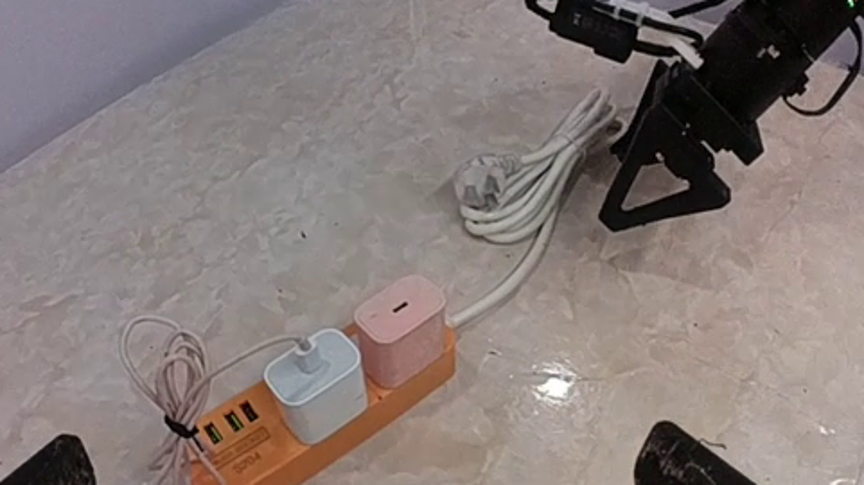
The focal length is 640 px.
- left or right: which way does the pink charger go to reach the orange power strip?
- left
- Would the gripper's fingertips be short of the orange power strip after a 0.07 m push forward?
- yes
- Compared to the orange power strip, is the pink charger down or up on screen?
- up
